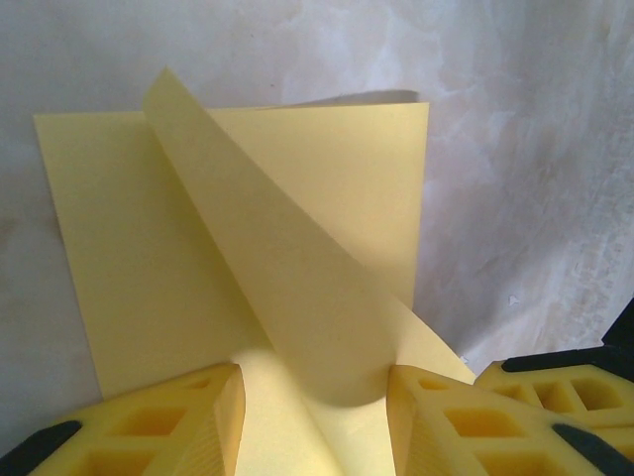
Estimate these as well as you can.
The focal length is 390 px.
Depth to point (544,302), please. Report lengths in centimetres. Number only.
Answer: 25.2
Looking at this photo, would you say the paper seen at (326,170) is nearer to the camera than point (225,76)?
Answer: no
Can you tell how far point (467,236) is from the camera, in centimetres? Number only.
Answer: 15.7
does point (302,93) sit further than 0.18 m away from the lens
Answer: no
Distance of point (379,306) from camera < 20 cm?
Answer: yes
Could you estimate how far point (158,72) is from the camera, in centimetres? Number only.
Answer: 6.6
